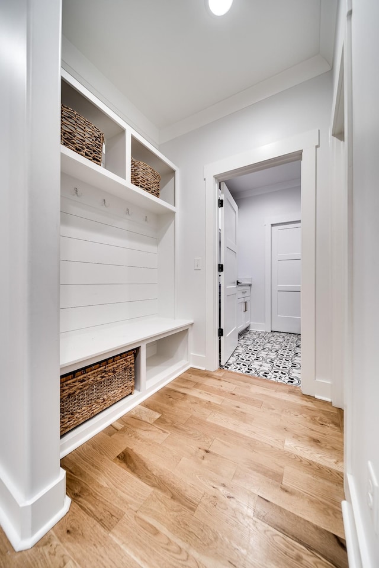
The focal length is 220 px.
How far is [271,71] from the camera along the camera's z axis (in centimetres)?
175

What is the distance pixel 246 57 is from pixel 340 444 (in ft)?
8.58

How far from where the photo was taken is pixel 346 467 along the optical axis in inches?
33.4

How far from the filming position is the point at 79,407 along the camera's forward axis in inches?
47.9

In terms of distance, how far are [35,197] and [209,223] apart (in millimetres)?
1534

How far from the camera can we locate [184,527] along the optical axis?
2.54ft

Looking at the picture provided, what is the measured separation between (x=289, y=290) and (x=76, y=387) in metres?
3.45

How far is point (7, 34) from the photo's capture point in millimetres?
812

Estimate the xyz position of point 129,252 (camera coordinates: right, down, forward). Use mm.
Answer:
(-560, -292, 2061)

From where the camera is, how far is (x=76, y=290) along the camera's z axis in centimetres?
160

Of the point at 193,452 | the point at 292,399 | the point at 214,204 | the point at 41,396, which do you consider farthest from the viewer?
the point at 214,204

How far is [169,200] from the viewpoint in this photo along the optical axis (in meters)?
2.35

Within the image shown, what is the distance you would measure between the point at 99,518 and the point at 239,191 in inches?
169

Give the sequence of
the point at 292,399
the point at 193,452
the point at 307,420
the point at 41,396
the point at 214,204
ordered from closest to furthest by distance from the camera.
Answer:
the point at 41,396
the point at 193,452
the point at 307,420
the point at 292,399
the point at 214,204

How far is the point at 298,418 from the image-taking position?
4.55ft

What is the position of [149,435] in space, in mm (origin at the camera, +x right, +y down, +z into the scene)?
(-225, 853, 1235)

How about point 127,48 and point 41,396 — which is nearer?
point 41,396

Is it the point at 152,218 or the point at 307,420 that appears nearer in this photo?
the point at 307,420

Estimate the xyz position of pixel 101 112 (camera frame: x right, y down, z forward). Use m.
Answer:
(-0.61, -1.19, 1.52)

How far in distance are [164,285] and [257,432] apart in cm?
153

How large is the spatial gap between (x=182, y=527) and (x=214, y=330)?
1.38 meters

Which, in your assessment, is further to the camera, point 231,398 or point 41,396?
point 231,398

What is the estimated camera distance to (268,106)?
1824mm
